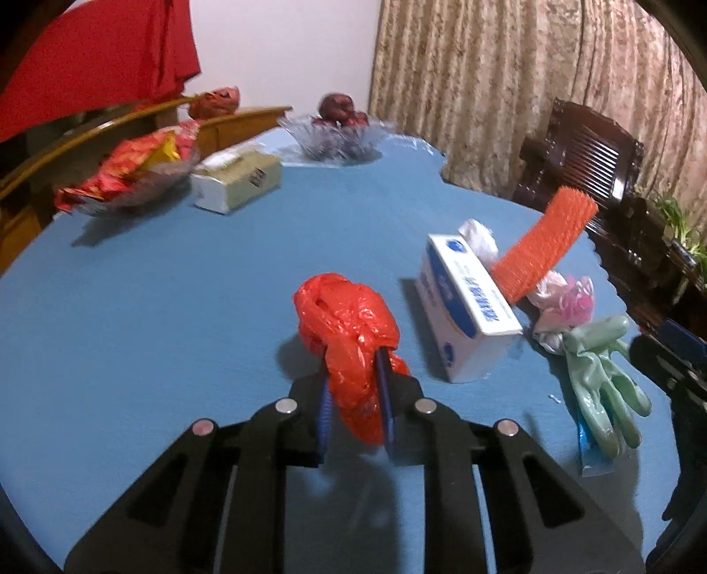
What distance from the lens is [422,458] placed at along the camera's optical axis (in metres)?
0.06

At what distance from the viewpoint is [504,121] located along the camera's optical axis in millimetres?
1521

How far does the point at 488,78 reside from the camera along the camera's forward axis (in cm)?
138.8

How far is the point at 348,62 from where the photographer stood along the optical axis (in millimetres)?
1655

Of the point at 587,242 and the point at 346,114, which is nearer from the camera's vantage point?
the point at 587,242

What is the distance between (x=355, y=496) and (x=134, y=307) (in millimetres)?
250

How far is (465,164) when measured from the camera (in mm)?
1912

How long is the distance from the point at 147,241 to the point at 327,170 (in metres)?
0.34

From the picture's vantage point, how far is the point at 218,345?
0.18 meters

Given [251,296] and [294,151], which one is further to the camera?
[294,151]

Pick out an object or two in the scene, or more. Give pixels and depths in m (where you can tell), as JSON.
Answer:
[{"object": "orange foam net sleeve", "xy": [546, 243]}, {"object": "crumpled red plastic bag", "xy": [349, 336], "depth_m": 0.116}, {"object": "blue table", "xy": [177, 287], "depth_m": 0.227}]

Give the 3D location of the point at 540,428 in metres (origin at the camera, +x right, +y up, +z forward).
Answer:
(0.132, -0.100, 0.142)

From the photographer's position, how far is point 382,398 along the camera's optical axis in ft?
0.28

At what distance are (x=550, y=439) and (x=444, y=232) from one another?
0.865 ft

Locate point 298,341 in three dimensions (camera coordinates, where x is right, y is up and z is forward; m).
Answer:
(-0.042, -0.038, 0.194)

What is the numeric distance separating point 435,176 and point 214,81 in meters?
1.41

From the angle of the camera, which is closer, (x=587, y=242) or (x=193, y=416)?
(x=193, y=416)

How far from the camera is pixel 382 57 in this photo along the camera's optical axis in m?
1.75
